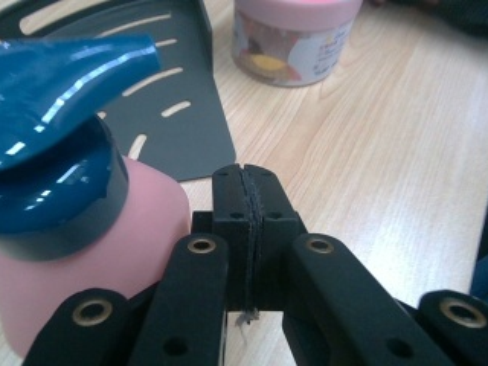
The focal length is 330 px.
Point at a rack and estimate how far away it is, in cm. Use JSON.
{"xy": [177, 98], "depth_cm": 26.1}
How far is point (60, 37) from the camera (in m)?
0.300
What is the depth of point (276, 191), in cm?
9.7
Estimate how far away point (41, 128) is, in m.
0.064
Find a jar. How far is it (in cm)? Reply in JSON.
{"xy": [292, 38], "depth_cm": 23.2}
